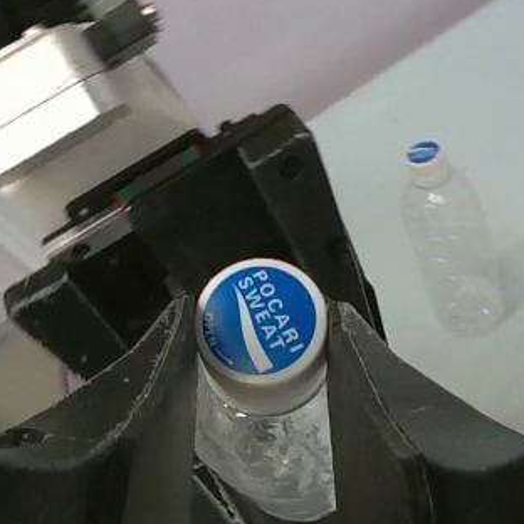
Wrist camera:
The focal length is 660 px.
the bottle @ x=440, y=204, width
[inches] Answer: 2.3 inches
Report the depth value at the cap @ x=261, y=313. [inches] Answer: 5.4 inches
